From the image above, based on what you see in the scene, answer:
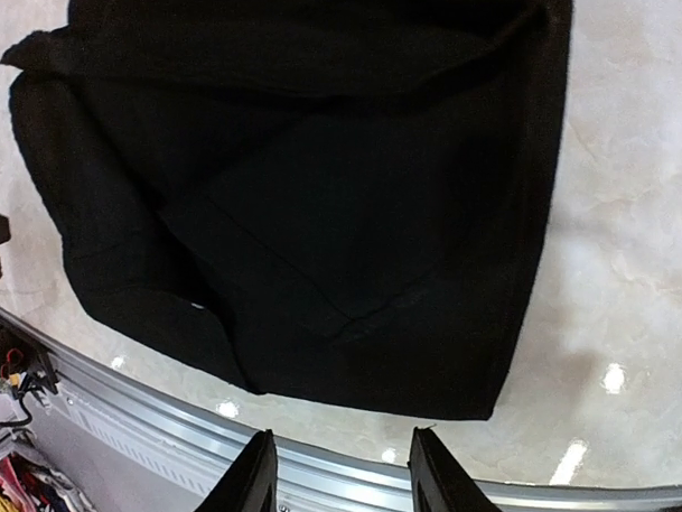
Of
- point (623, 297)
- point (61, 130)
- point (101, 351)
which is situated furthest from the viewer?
point (101, 351)

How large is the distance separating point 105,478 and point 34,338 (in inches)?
9.47

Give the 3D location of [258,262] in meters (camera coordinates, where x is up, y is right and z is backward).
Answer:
(-0.003, -0.033, -0.152)

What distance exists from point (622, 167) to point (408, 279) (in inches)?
3.97

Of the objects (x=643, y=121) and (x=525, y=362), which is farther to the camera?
(x=525, y=362)

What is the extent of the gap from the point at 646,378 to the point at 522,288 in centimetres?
9.5

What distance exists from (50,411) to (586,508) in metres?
0.609

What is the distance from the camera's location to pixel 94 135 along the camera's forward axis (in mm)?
156

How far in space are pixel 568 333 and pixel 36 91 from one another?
304 mm

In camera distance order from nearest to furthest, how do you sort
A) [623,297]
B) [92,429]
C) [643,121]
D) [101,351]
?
[643,121] < [623,297] < [101,351] < [92,429]

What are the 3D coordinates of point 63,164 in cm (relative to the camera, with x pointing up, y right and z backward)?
(5.0, -15.2, -16.7)

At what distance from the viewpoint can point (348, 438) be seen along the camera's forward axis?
0.215 m

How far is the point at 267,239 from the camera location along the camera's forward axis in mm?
149

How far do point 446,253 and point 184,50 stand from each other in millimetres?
133

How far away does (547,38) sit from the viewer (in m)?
0.109

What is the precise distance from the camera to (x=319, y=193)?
139 mm

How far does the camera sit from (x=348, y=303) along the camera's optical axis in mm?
153

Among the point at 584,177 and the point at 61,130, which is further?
the point at 61,130

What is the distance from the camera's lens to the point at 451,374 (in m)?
0.161

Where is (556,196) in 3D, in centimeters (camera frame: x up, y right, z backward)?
(2.4, 8.6, -13.6)

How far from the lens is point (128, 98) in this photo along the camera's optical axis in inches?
5.85

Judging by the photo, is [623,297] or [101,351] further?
[101,351]

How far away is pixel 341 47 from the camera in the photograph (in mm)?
118
